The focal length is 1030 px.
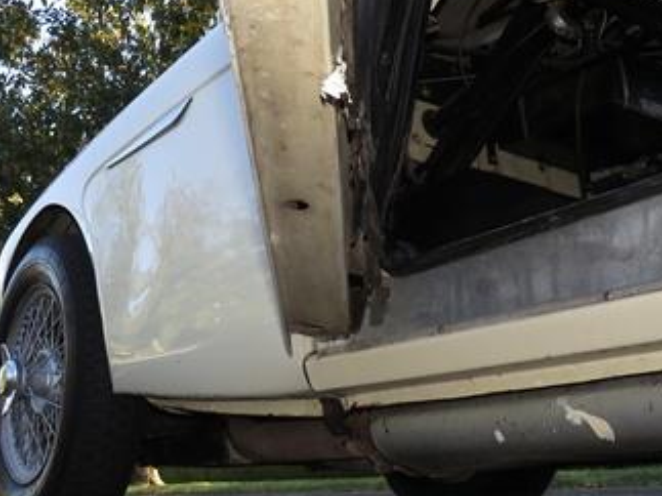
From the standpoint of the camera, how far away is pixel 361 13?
6.44 feet

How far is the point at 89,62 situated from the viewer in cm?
1253

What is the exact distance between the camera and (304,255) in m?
2.38

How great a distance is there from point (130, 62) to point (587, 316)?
11255 millimetres

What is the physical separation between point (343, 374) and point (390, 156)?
600mm

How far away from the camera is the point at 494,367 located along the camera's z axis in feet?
7.72

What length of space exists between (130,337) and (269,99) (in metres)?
1.40

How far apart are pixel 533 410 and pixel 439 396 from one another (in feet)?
0.84

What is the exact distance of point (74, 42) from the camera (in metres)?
12.6

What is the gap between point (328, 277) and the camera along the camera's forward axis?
244 cm

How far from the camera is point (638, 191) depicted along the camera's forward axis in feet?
7.10

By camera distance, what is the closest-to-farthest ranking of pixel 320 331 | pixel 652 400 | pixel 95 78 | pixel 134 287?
pixel 652 400, pixel 320 331, pixel 134 287, pixel 95 78

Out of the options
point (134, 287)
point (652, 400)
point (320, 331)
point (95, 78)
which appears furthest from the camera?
point (95, 78)

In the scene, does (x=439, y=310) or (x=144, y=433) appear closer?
(x=439, y=310)

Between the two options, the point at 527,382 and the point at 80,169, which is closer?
the point at 527,382

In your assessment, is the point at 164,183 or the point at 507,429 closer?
the point at 507,429

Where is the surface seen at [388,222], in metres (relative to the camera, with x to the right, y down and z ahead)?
(0.15, -0.07, 2.75)

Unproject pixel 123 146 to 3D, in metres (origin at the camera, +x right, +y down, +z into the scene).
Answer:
(-0.68, -0.33, 3.35)

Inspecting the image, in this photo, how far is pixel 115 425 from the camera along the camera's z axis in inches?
131

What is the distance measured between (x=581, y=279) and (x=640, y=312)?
0.18 m

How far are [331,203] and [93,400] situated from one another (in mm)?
1458

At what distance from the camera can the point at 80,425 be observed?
10.8 ft

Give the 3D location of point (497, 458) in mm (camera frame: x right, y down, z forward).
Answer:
(383, 489, 2520)
